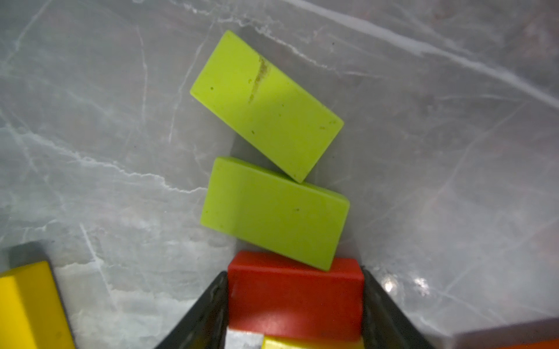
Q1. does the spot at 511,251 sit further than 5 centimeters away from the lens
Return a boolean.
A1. true

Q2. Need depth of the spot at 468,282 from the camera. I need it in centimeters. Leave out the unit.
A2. 9.2

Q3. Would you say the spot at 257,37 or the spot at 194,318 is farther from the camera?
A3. spot at 257,37

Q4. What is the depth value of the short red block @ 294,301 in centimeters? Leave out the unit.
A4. 8.4

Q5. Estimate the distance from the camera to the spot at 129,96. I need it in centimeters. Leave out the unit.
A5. 10.0

